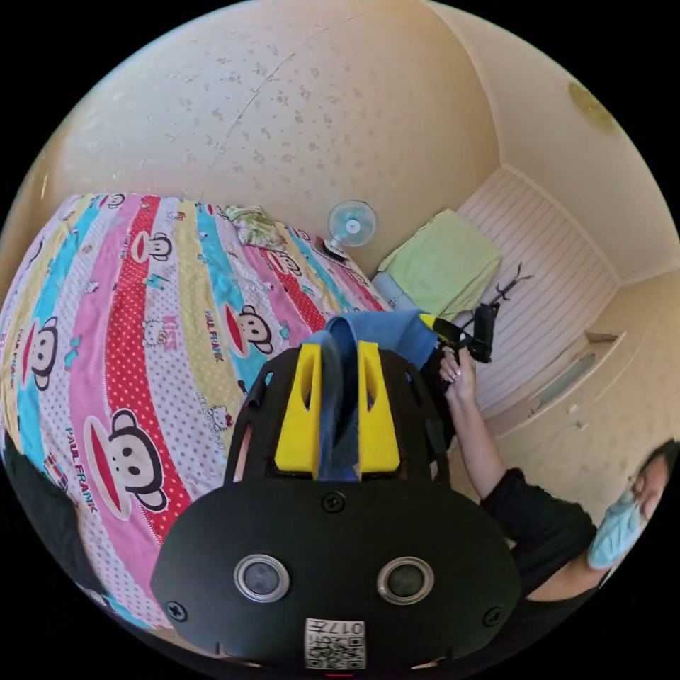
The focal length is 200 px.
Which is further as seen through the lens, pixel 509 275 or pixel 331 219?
pixel 509 275

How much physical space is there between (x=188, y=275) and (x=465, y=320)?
7.771 ft

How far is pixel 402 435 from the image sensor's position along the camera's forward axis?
7.1 cm

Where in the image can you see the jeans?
(375,333)

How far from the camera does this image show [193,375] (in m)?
0.38

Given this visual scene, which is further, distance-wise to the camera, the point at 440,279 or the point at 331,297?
the point at 440,279

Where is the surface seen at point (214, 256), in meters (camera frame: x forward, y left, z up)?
(0.643, 0.509, 0.362)

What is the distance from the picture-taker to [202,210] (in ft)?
2.45

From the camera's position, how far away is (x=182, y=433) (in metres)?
0.29

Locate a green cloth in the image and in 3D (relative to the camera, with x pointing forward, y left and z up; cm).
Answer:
[443,261], at (183.0, -103.5, 90.0)

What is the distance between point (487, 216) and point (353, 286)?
2053 millimetres

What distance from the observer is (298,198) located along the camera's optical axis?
3.645 feet

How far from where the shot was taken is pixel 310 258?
1145 millimetres

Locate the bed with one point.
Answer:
(142, 298)

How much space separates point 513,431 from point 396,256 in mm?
2089

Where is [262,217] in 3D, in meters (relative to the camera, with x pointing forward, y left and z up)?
(0.925, 0.456, 0.726)

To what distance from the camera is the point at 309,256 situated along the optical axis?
45.58 inches

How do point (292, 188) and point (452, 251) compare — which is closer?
point (292, 188)

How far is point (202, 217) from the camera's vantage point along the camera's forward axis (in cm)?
71.9

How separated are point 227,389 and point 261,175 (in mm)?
1211

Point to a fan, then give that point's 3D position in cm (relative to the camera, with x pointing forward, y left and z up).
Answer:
(352, 224), at (121.3, -5.7, 83.7)
